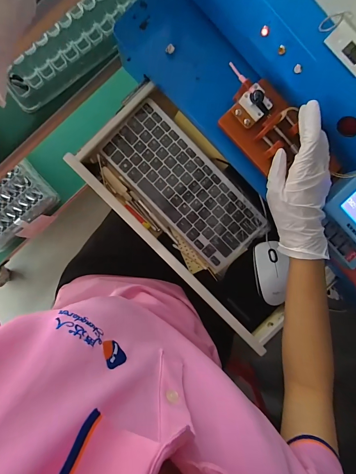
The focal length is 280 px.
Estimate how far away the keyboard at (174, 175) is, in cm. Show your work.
Edge pixels: (122, 124), (243, 251)
True size ≈ 28.7 cm
Size in the image = √((243 - 122)² + (251 - 124)²) = 175 px
Distance from the camera = focal length × true size / size in the image = 280 × 28.7 / 175 = 45.9 cm
